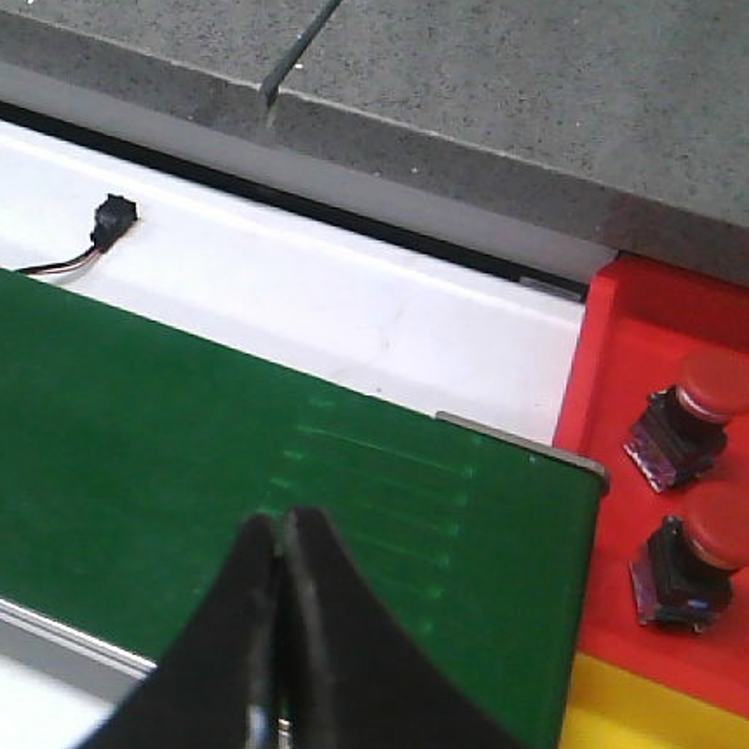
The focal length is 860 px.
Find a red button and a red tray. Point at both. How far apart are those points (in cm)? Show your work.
Red button: at (730, 526), depth ≈ 34.8 cm
Red tray: at (654, 312), depth ≈ 51.0 cm
Offset in the image plane ≈ 10.1 cm
Depth offset = 51.0 - 34.8 = 16.2 cm
Straight-line distance = sqrt(offset in the image plane^2 + depth offset^2) = sqrt(10.1^2 + 16.2^2) = 19.1 cm
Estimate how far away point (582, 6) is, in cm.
58.3
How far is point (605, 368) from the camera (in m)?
0.50
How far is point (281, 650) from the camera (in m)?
0.09
